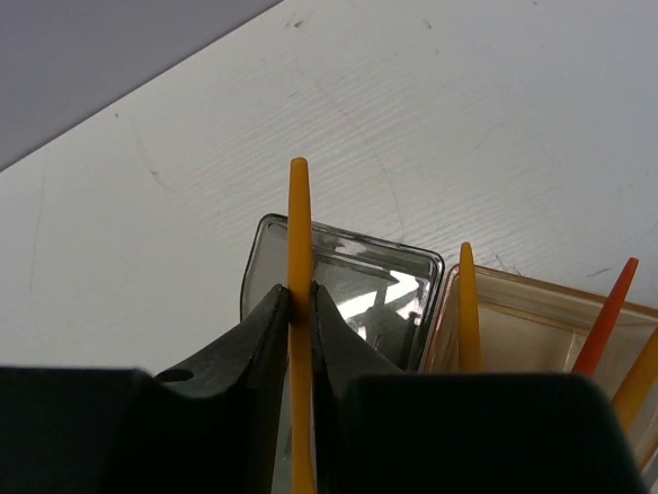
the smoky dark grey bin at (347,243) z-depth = 6.9 inches.
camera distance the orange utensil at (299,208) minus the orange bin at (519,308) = -2.7 inches.
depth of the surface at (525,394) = 1.3 inches.
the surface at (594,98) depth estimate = 9.0 inches.
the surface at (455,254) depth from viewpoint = 9.2 inches.
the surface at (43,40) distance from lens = 9.5 inches.
